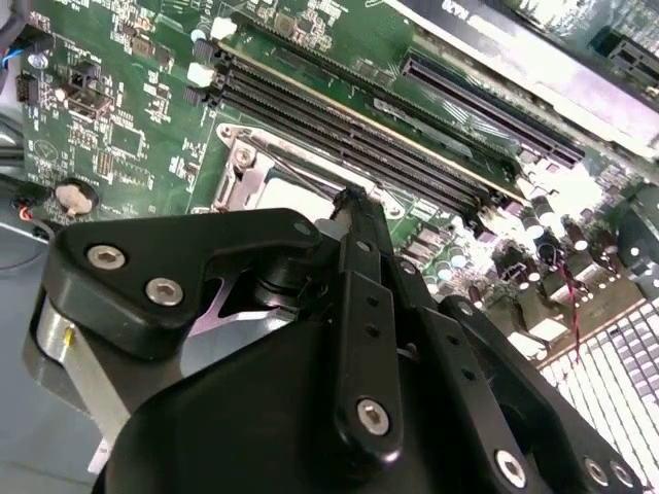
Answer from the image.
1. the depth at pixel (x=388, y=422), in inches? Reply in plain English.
The depth is 2.6 inches.
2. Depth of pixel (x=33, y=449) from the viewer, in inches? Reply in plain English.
Approximately 7.1 inches.
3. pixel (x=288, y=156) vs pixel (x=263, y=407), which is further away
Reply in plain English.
That's pixel (x=288, y=156).
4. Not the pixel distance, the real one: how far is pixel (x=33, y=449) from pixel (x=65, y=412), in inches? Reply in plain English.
It comes to 0.7 inches.
